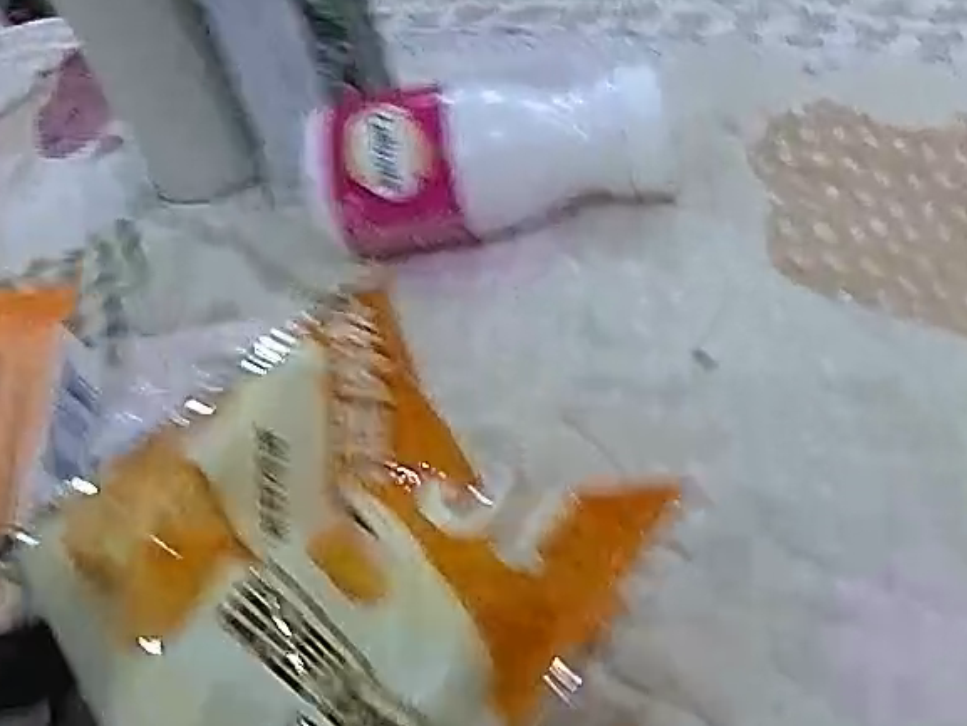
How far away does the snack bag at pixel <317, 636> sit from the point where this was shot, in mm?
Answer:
~161 millimetres
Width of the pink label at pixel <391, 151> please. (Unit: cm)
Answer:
~3.5 centimetres
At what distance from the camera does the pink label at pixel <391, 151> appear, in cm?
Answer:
~28.3 centimetres
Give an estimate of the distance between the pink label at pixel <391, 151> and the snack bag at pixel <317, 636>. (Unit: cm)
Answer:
~17.1 centimetres
